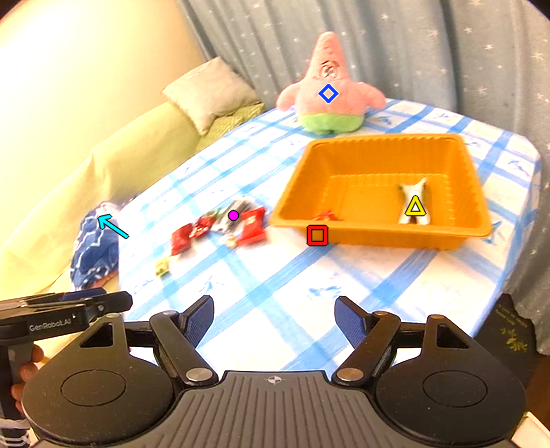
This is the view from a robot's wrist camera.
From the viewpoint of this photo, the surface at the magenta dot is 44.0 cm away.
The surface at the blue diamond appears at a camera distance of 47.6 cm.
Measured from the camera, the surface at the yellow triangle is 31.0 cm away.
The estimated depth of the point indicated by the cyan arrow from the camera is 112.1 cm.
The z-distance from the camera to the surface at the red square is 34.1 cm.
